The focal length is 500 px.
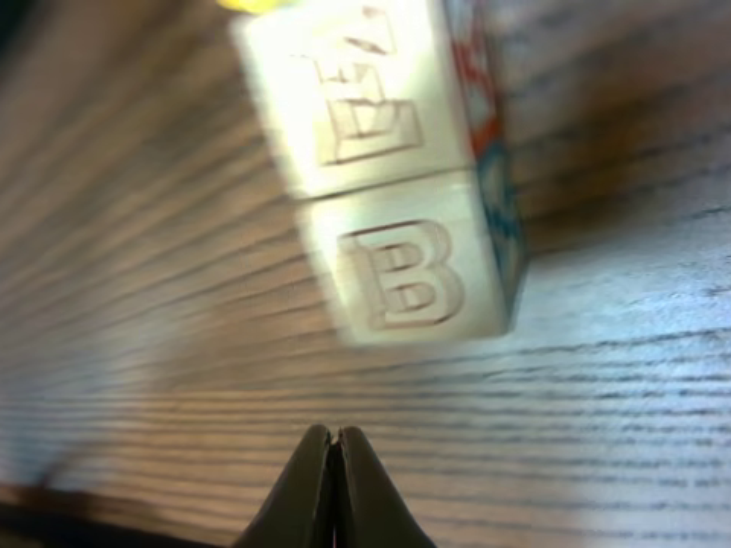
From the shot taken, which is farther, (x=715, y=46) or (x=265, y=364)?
(x=265, y=364)

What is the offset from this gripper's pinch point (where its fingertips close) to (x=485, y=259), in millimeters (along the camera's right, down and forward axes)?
(25, -37, -15)

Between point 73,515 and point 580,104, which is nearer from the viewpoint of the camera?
point 580,104

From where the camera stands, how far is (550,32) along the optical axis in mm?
88

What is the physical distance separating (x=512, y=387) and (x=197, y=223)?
94 millimetres

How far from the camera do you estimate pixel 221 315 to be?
0.150m

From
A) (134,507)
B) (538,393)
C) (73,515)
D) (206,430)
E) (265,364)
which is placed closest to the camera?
(538,393)

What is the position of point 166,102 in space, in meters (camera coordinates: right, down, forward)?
(-0.051, -0.044, 0.123)

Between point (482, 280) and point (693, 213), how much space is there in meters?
0.044

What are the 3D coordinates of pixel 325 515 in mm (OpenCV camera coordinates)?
(-6, 33, 67)

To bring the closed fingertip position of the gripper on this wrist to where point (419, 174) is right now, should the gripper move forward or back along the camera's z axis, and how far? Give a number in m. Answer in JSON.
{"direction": "back", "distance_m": 0.019}

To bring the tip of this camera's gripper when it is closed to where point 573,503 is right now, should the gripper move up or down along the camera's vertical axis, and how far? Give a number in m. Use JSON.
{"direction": "down", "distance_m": 0.025}

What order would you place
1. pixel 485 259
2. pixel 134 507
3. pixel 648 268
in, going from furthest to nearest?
pixel 134 507, pixel 648 268, pixel 485 259

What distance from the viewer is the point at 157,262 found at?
15.0cm

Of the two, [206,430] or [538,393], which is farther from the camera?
[206,430]

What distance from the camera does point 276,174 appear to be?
0.396 ft

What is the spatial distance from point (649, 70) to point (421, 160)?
0.044m

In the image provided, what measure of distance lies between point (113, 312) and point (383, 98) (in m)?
0.141

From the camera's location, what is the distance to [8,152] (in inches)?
6.06

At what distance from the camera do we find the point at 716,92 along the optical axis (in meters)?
0.084

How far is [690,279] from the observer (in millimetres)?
98

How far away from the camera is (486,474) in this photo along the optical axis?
13.9 cm

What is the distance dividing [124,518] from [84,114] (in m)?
0.206

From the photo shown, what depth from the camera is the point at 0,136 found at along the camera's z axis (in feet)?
0.498

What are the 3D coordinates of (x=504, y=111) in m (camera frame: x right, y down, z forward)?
(0.026, -0.031, 0.096)

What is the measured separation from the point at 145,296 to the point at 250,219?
0.056m

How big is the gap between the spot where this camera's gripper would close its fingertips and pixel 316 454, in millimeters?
17
